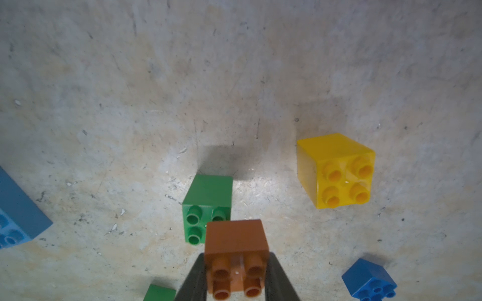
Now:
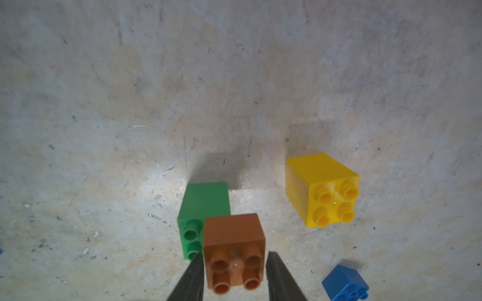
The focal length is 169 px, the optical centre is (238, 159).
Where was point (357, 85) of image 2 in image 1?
[375, 56]
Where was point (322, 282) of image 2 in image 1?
[342, 276]
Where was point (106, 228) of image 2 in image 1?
[130, 207]
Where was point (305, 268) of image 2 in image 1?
[322, 259]
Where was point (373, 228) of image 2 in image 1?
[402, 219]
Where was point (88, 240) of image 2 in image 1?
[116, 217]
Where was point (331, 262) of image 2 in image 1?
[352, 255]
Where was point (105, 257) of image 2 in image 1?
[131, 234]
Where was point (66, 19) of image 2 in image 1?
[91, 16]
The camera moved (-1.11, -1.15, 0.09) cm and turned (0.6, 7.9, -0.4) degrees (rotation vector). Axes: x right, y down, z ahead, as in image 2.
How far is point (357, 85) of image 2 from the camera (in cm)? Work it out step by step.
In image 1: (375, 56)
Lens distortion: small, but non-square pixels can throw off triangulation
Depth ≈ 11.9 cm
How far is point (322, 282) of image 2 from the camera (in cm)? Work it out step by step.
In image 1: (342, 276)
Lens distortion: small, but non-square pixels can throw off triangulation
Depth ≈ 20.1 cm
